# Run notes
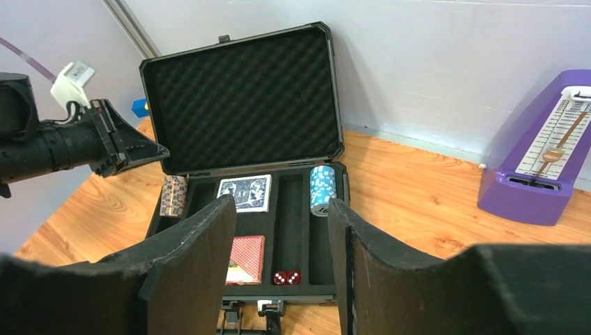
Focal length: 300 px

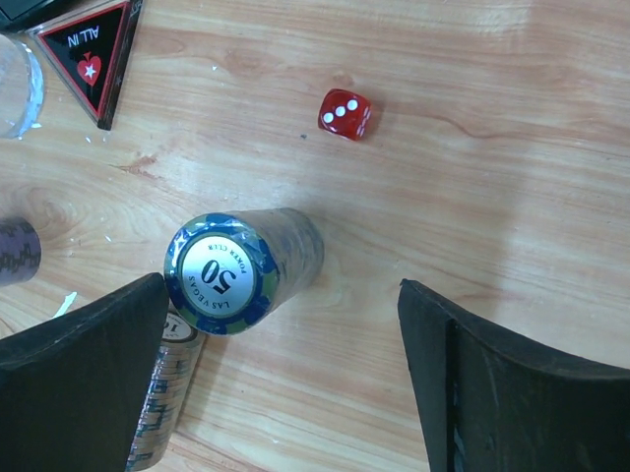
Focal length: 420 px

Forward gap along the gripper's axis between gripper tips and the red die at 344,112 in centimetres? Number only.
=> 6.3
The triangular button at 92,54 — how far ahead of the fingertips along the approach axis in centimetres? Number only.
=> 12.4
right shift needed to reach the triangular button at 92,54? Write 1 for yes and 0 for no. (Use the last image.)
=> 0
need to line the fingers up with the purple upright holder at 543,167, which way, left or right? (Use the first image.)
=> right
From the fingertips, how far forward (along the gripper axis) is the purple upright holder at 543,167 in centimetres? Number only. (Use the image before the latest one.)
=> 14.3
